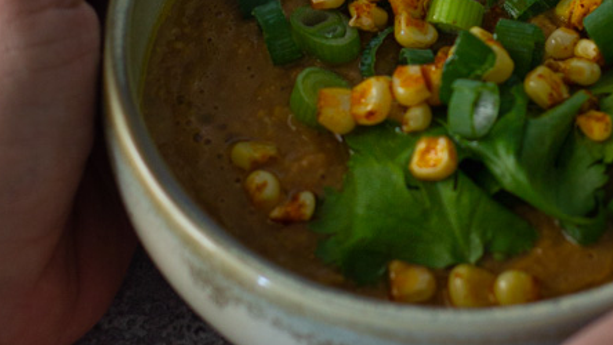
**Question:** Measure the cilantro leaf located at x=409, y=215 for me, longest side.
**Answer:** About 0.041 meters

